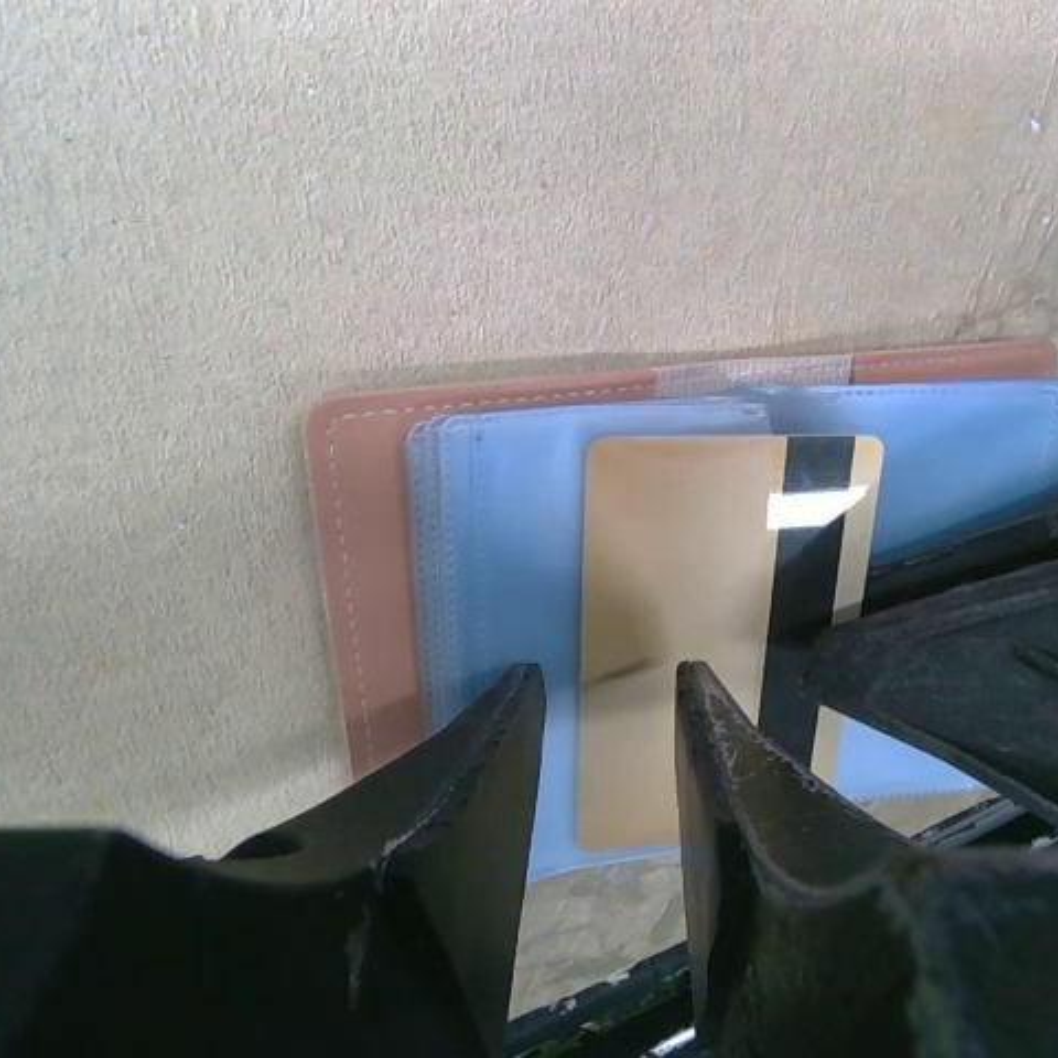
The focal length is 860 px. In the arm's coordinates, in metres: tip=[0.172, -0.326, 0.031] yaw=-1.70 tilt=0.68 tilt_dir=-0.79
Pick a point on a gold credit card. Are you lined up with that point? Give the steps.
Gold credit card: pixel (677, 552)
Going straight down, the gripper lands at: (592, 665)
Error right in the image: about 0.015 m
Error up in the image: about 0.021 m
Image right, in the arm's axes = (cos(yaw), sin(yaw)) = (cos(-1.70), sin(-1.70)) = (-0.129, -0.992)
Image up, in the arm's axes = (-sin(yaw), cos(yaw)) = (0.992, -0.129)
Move = error right * image right + error up * image up = 0.015 * (-0.129, -0.992) + 0.021 * (0.992, -0.129) = (0.019, -0.018) m
Target = tip + move = (0.172, -0.326) + (0.019, -0.018) = (0.191, -0.344) m
Distance to move = sqrt(0.019^2 + (-0.018)^2) = 0.026 m
Lined up (within 0.02 m)? 0.026 >= 0.02, so no
